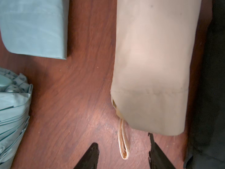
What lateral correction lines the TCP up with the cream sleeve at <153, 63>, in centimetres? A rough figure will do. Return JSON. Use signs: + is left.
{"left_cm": -2}
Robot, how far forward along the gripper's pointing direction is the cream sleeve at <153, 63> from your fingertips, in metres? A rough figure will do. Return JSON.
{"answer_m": 0.02}
